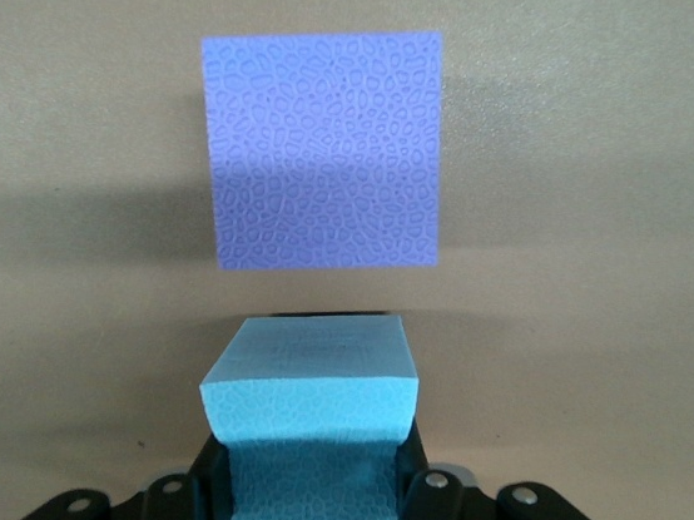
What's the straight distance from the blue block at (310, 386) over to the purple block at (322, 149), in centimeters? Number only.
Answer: 6.6
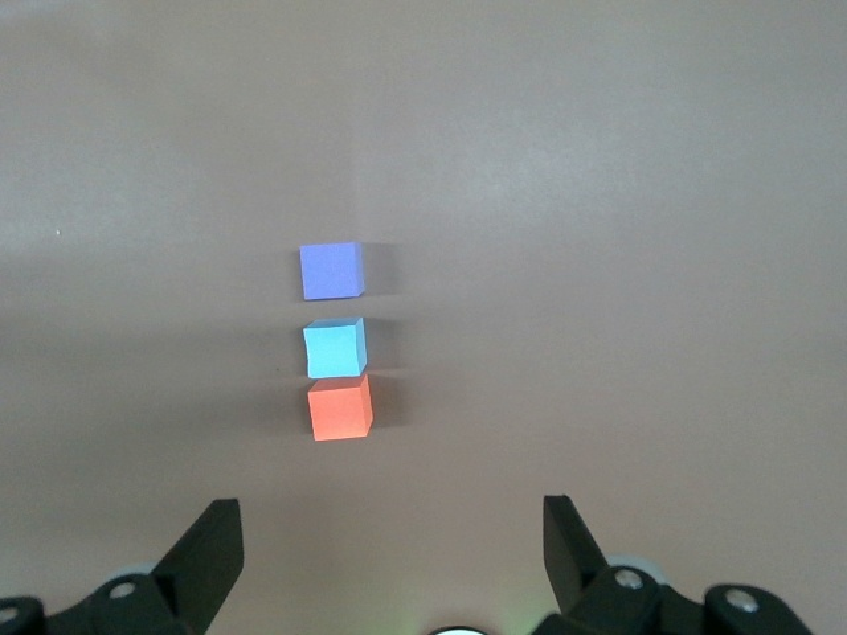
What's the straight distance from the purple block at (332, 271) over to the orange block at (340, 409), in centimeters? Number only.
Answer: 15.9
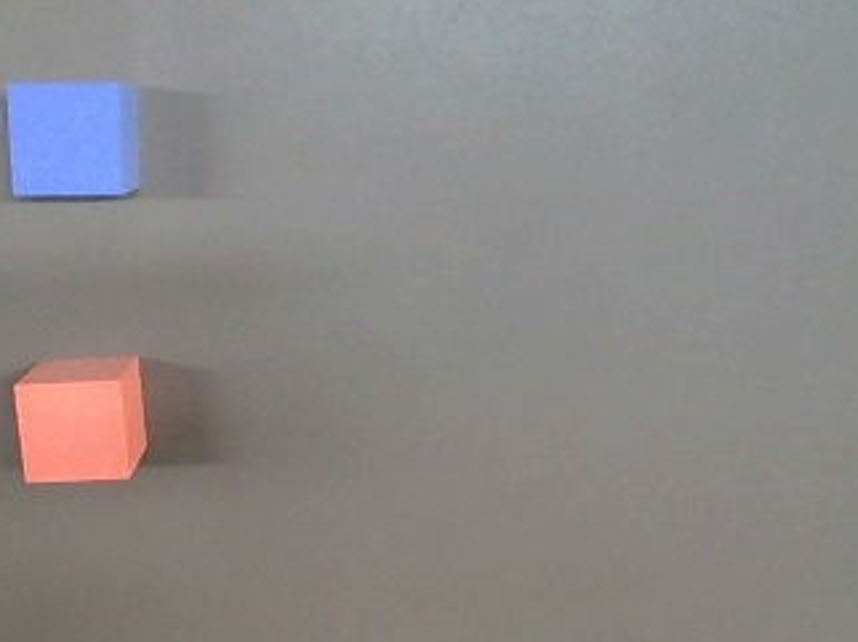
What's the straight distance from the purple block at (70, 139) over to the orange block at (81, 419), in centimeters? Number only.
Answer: 15.8
